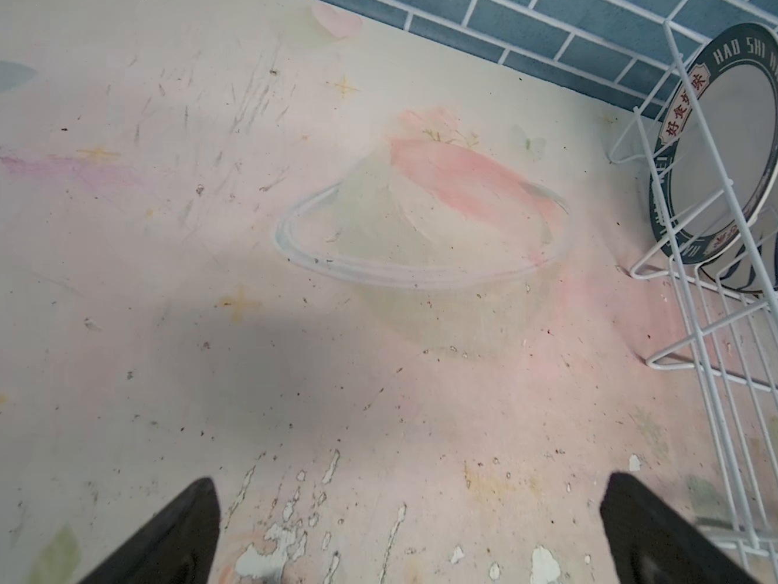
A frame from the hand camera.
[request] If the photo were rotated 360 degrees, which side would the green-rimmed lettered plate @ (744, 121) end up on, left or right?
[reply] Right.
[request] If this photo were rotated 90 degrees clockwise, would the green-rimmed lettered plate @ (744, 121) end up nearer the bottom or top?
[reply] Bottom.
